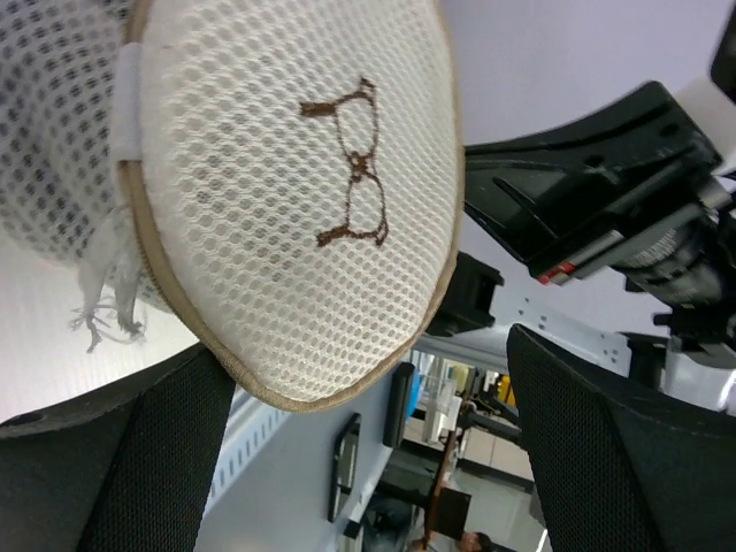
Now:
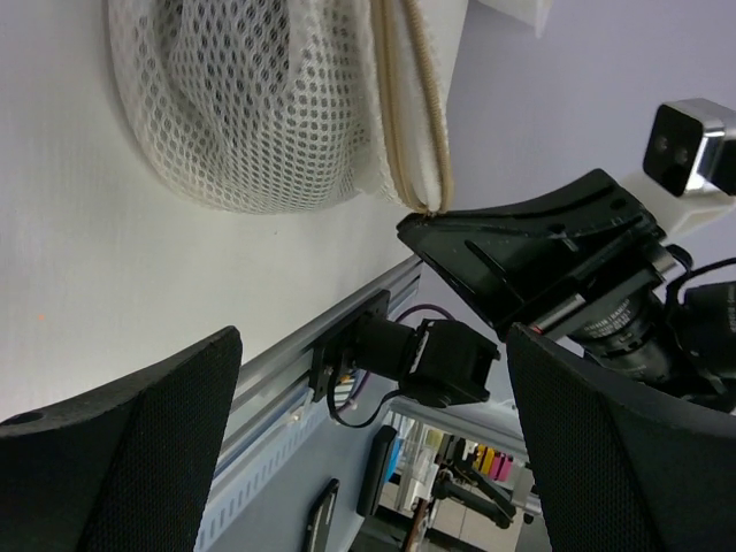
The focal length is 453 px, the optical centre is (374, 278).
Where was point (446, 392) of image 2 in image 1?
[452, 322]
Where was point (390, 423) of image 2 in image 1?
[409, 360]
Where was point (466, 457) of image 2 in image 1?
[488, 388]
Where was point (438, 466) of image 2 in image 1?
[462, 398]
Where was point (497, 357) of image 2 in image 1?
[500, 282]
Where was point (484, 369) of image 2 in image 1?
[488, 295]
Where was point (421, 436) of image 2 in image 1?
[442, 371]
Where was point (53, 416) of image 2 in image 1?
on the gripper
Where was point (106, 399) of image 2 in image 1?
on the gripper
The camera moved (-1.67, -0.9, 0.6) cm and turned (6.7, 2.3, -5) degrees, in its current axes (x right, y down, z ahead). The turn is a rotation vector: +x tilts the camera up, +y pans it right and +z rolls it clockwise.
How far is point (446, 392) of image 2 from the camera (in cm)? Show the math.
In image 1: (452, 322)
Lens distortion: small
With the camera's turn undone = (452, 322) rotated by (-6.7, -2.3, 5) degrees = (428, 382)
Shift in x = 428 − 446 = -18 px
Pixels from centre = 428 − 374 = 54 px
Depth = (focal length × move right − pixels from centre × move ahead) ÷ shift = (453 × (-1.67) − 54 × 0.6) ÷ (-18) = (-756.51 − 32.4) ÷ (-18) = -788.91 ÷ (-18) = 43.8 cm
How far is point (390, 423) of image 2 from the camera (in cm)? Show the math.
In image 1: (409, 360)
Lens distortion: small
With the camera's turn undone = (409, 360) rotated by (-6.7, -2.3, 5) degrees = (382, 418)
Shift in x = 382 − 390 = -8 px, too small to triangulate
Depth ≈ 87.9 cm
